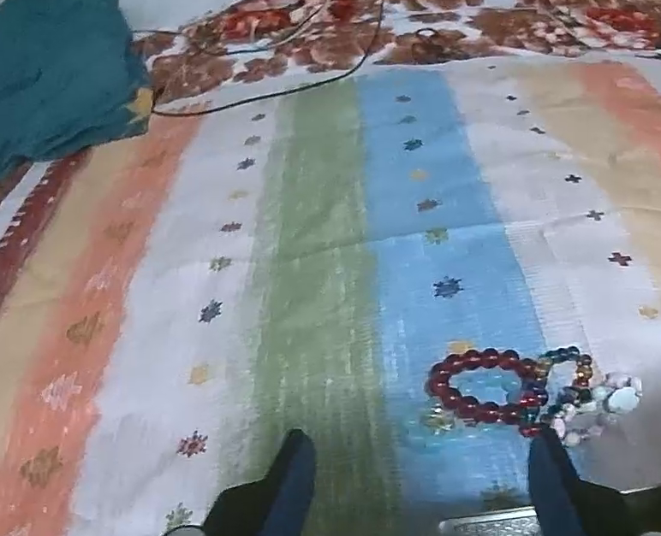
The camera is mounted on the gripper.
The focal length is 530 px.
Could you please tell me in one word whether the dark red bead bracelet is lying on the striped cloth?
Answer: Yes
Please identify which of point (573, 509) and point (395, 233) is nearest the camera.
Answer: Point (573, 509).
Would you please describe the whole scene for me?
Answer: A cloth with wide stripes in colours such as white, green, blue and orange, dotted with small motifs, fills most of the view. Several beaded bracelets lie in a cluster at the lower right, and a teal fabric item is at the upper left near a thin dark cord. A floral fabric runs along the top, and two dark gripper fingers reach in from the bottom edge.
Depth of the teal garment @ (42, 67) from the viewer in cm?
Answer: 76.9cm.
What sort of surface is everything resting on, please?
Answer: A multicoloured striped cloth
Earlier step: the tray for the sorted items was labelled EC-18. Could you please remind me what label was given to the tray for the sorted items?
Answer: EC-18
